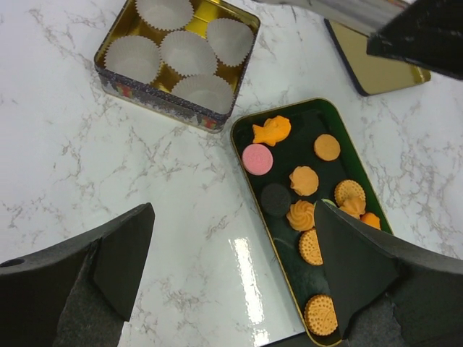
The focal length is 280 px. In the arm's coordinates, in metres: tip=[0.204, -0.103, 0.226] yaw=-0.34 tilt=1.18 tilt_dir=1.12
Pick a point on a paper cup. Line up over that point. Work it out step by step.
Paper cup: pixel (132, 56)
Where the gripper would land: (189, 236)
Offset right in the picture: about -0.088 m
Offset up in the picture: about 0.227 m
Picture right, in the arm's axes = (cos(yaw), sin(yaw)) = (cos(-0.34), sin(-0.34)) = (0.943, -0.333)
Picture up, in the arm's axes = (-sin(yaw), cos(yaw)) = (0.333, 0.943)
Move = offset right * picture right + offset up * picture up = -0.088 * (0.943, -0.333) + 0.227 * (0.333, 0.943) = (-0.007, 0.243) m
Target = tip + move = (0.204, -0.103) + (-0.007, 0.243) = (0.197, 0.140) m
Distance to move = sqrt((-0.007)^2 + 0.243^2) = 0.243 m
Lined up before moving (within 0.02 m)? 0.243 >= 0.02, so no
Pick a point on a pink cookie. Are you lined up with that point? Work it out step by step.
Pink cookie: pixel (257, 158)
Where the gripper would land: (189, 236)
Offset right in the picture: about 0.087 m
Offset up in the picture: about 0.106 m
Picture right, in the arm's axes = (cos(yaw), sin(yaw)) = (cos(-0.34), sin(-0.34)) = (0.943, -0.333)
Picture up, in the arm's axes = (-sin(yaw), cos(yaw)) = (0.333, 0.943)
Move = offset right * picture right + offset up * picture up = 0.087 * (0.943, -0.333) + 0.106 * (0.333, 0.943) = (0.117, 0.071) m
Target = tip + move = (0.204, -0.103) + (0.117, 0.071) = (0.321, -0.032) m
Distance to move = sqrt(0.117^2 + 0.071^2) = 0.137 m
Lined up (within 0.02 m)? 0.137 >= 0.02, so no
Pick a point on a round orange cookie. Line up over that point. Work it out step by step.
Round orange cookie: pixel (327, 147)
Where the gripper would land: (189, 236)
Offset right in the picture: about 0.198 m
Offset up in the picture: about 0.134 m
Picture right, in the arm's axes = (cos(yaw), sin(yaw)) = (cos(-0.34), sin(-0.34)) = (0.943, -0.333)
Picture up, in the arm's axes = (-sin(yaw), cos(yaw)) = (0.333, 0.943)
Move = offset right * picture right + offset up * picture up = 0.198 * (0.943, -0.333) + 0.134 * (0.333, 0.943) = (0.231, 0.060) m
Target = tip + move = (0.204, -0.103) + (0.231, 0.060) = (0.435, -0.043) m
Distance to move = sqrt(0.231^2 + 0.060^2) = 0.239 m
Lined up before moving (within 0.02 m)? 0.239 >= 0.02, so no
